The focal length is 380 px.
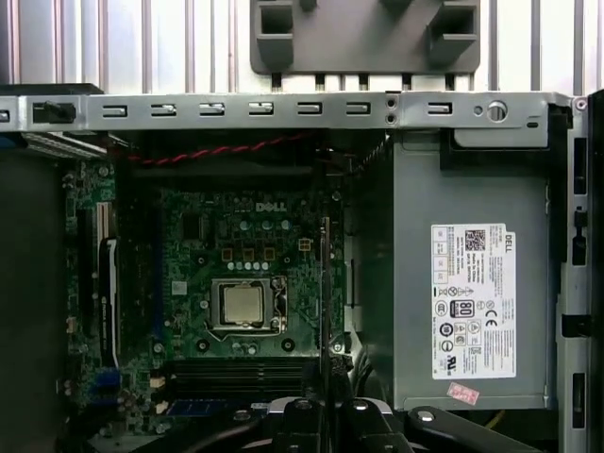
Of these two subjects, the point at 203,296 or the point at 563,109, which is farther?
the point at 203,296

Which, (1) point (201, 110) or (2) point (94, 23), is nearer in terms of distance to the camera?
(1) point (201, 110)

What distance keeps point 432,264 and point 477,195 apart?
0.04 meters

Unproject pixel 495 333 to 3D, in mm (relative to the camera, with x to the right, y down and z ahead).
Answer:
(98, 51, 187)

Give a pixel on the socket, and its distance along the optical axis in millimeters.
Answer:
[244, 305], 323 millimeters

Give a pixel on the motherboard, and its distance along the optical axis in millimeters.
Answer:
(179, 282), 329 millimeters

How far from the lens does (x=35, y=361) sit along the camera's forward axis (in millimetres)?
293

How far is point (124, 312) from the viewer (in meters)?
0.26

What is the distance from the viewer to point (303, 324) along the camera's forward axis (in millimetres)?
330

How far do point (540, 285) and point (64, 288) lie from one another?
0.36 m

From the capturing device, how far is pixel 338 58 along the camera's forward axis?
333 mm

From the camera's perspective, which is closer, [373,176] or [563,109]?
[563,109]

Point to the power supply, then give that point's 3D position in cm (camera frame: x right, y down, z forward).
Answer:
[415,188], at (5.7, -2.1, 18.5)

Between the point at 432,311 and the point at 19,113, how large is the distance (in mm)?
217

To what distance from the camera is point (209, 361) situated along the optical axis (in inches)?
12.92

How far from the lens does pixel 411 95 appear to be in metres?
0.17

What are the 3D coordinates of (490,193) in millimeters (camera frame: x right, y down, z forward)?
(94, -19, 185)

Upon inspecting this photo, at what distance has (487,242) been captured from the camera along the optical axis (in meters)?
0.19

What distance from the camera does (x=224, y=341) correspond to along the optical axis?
330mm

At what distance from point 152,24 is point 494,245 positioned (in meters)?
0.34
